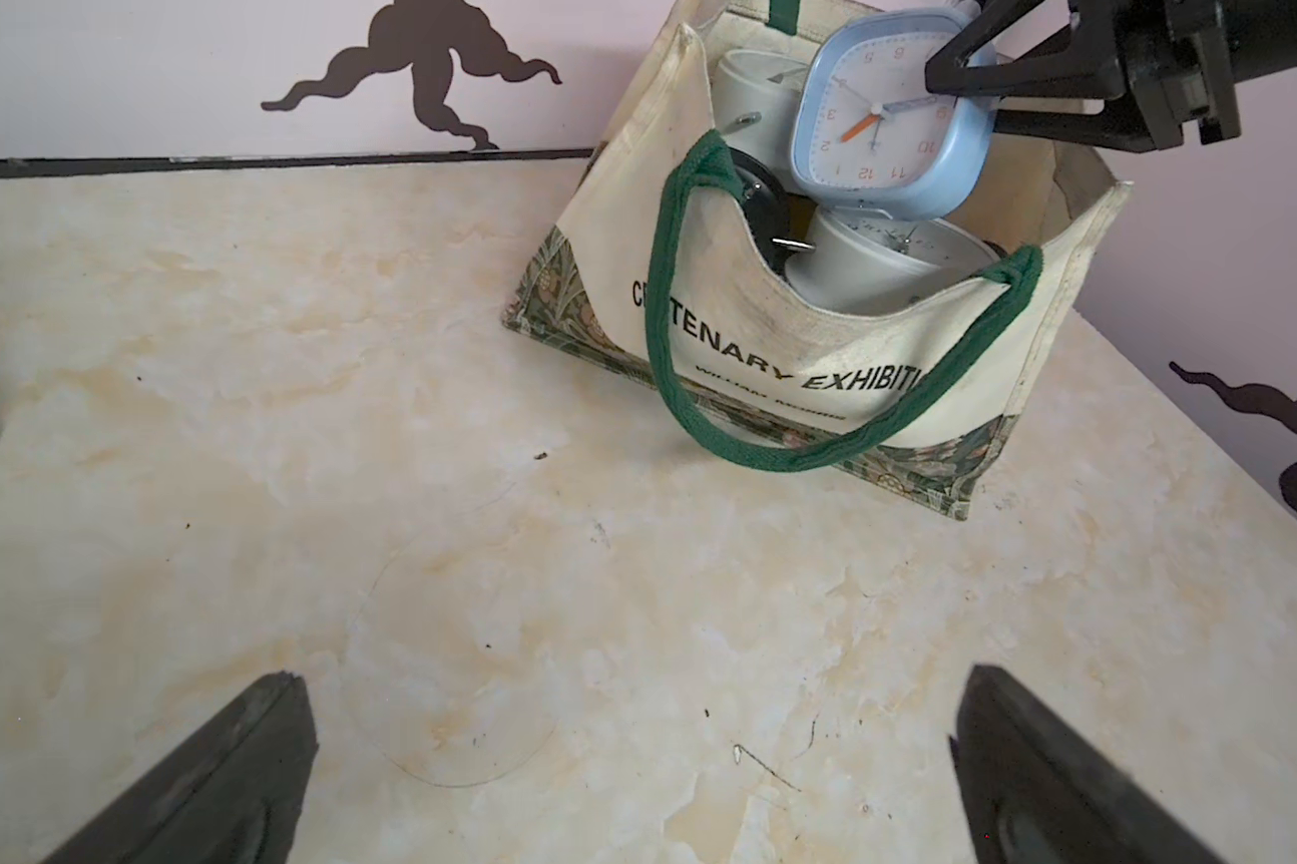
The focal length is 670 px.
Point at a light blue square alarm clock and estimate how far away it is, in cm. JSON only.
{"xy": [891, 145], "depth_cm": 32.7}
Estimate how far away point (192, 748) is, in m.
0.08
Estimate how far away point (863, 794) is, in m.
0.33
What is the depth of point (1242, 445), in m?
0.64
